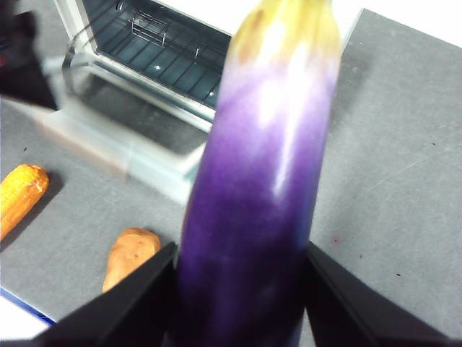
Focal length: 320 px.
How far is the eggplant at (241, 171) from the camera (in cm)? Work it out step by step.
True size ≈ 3.3 cm
Endpoints: (200, 165), (317, 183)
Size in pixels = √((317 - 200)² + (183 - 165)²) = 118 px
Depth = focal length · true size / size in pixels = 320 · 3.3 / 118 = 8.9 cm
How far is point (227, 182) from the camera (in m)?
0.085
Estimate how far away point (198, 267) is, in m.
0.085
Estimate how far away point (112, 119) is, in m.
0.501
